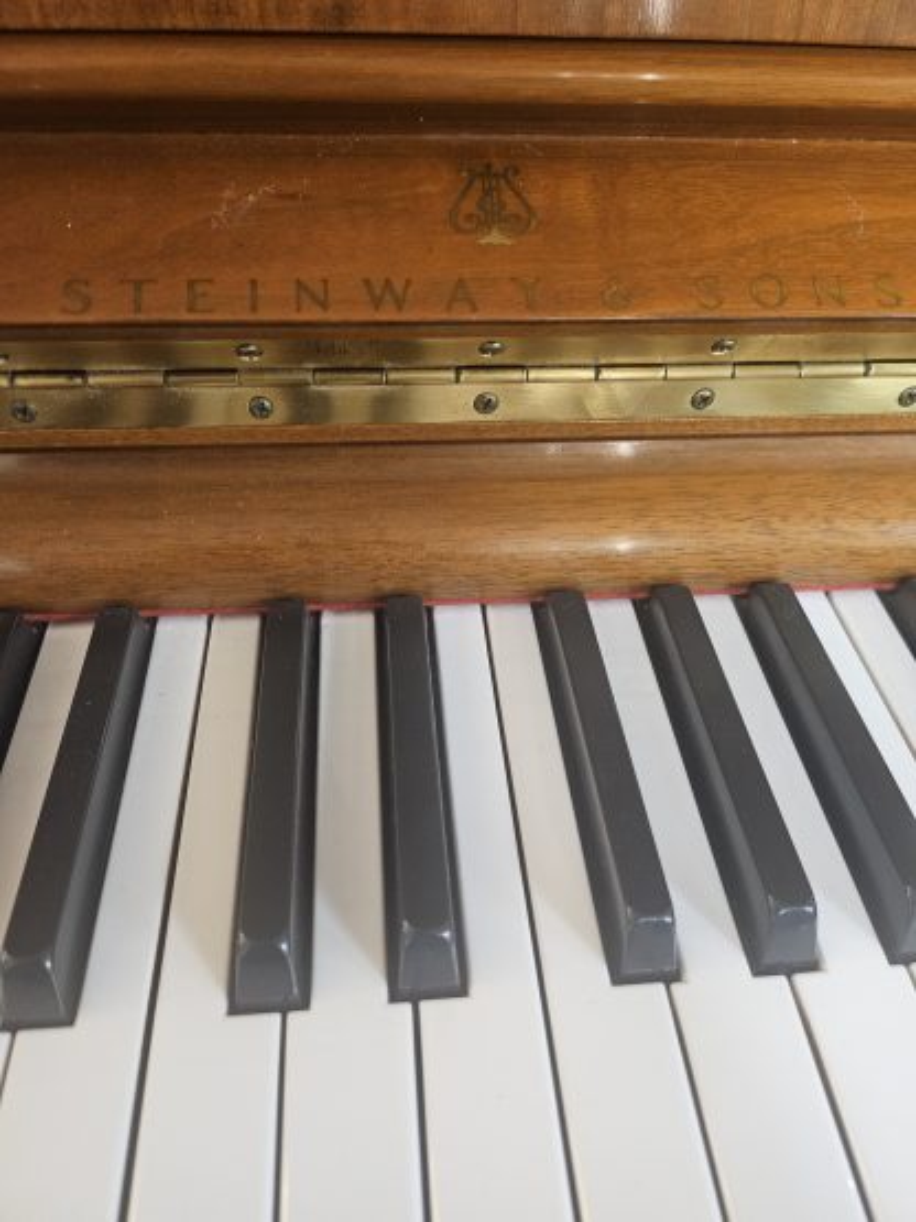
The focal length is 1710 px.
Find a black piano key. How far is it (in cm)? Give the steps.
Position in the image: (278, 822)
Opposite edges: (269, 1007), (291, 602)
Span in pixels = sqrt((291 - 269)^2 + (1007 - 602)^2) = 406 px
True span: about 8.3 cm
Distance from the camera = focal length * true span / span in pixels = 1710 * 8.3 / 406 = 35.0 cm
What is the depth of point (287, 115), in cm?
36.2
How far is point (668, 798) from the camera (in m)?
0.375
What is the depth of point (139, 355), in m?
0.378
